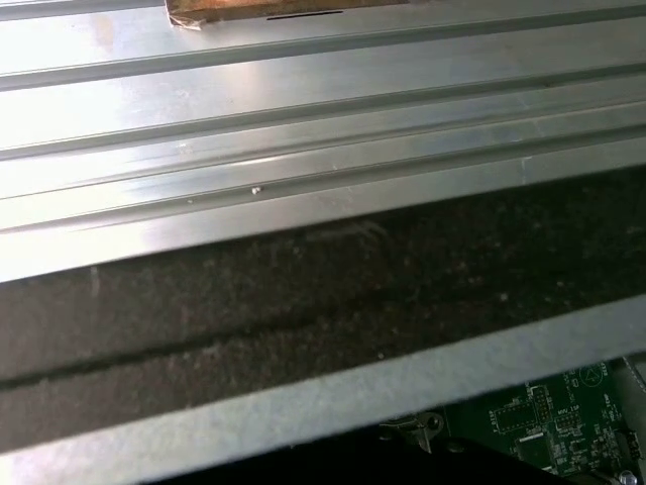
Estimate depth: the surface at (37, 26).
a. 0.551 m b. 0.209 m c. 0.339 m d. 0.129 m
b.
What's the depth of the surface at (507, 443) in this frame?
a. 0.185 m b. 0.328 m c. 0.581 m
a.
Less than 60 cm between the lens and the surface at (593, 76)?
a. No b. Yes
b.
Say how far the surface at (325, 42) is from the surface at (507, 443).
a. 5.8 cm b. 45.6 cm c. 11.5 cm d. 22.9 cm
d.
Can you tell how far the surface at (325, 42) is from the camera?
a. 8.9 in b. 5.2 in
a.
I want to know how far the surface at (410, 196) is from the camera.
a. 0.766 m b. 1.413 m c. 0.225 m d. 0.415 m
c.
